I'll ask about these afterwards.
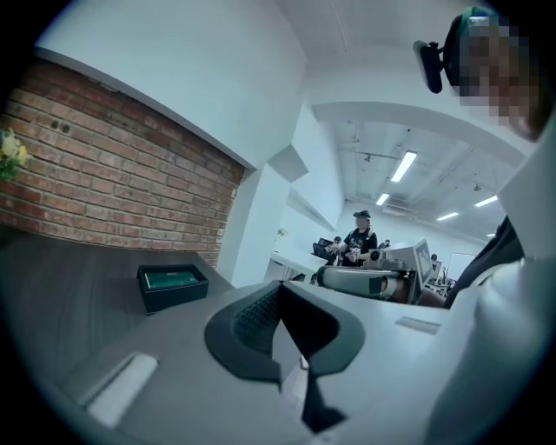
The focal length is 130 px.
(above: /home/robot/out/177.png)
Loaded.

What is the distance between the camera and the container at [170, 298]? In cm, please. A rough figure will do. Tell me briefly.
The container at [170, 298] sits about 27 cm away.
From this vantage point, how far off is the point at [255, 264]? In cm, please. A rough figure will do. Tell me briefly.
Maybe 103 cm.
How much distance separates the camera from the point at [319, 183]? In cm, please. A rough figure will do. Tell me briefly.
Approximately 199 cm.
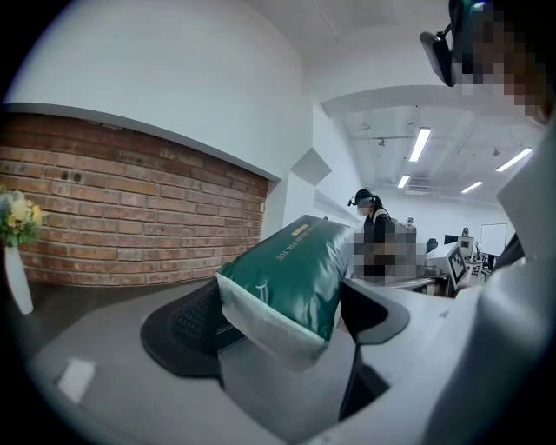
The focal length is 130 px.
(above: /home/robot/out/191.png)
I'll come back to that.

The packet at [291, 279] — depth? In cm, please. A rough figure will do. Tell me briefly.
Looks like 9 cm.
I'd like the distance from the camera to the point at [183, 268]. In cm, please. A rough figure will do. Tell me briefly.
It's 56 cm away.
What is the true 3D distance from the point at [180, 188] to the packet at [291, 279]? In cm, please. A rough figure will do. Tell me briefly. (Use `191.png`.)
~67 cm
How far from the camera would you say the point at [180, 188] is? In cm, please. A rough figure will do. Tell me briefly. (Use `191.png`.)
52 cm or so.
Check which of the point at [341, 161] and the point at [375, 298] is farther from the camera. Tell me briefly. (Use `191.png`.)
I think the point at [341, 161].
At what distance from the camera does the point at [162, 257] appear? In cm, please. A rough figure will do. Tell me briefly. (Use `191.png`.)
About 48 cm.
